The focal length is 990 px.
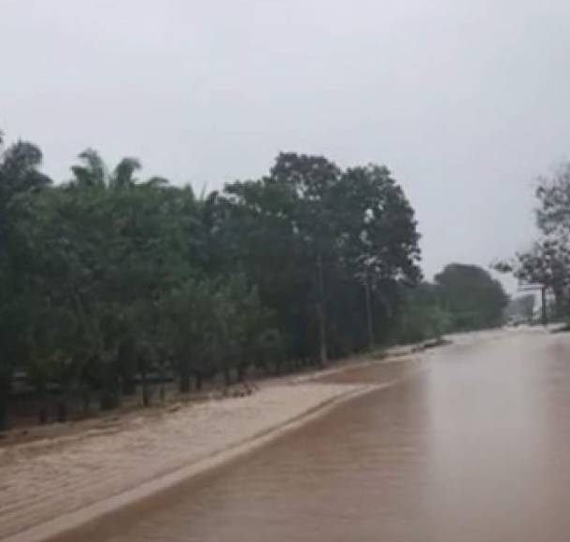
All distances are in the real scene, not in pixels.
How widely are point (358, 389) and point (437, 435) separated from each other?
36.8 feet

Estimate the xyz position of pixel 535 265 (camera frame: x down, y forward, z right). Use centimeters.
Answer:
(-30, 5641, 1440)

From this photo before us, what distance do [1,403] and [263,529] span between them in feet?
72.1

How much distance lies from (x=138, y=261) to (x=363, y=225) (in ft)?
66.1

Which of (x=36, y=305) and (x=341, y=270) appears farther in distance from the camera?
(x=341, y=270)

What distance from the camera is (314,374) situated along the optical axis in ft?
121

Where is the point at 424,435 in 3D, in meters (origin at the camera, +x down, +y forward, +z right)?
(2.44, 14.66, 2.08)

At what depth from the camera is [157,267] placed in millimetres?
30527

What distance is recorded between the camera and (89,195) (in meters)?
29.3

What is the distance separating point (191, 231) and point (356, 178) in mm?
10414

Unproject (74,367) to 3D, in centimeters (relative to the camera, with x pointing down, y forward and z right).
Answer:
(275, 2814, -598)

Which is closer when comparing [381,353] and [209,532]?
[209,532]

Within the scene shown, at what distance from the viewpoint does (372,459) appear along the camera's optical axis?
12.2m

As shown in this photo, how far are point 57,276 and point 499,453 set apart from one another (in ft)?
56.1

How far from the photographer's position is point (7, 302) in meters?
24.9

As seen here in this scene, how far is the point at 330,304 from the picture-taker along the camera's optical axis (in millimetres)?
47529

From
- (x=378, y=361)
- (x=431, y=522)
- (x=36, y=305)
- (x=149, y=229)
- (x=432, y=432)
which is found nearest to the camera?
(x=431, y=522)

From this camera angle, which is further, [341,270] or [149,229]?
[341,270]

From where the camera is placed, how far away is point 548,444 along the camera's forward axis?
42.2 ft

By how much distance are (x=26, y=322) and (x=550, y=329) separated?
4830 cm

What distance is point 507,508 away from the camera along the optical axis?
8.71 m

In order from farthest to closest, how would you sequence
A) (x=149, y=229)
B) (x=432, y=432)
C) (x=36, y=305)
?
(x=149, y=229), (x=36, y=305), (x=432, y=432)

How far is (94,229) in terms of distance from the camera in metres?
28.1
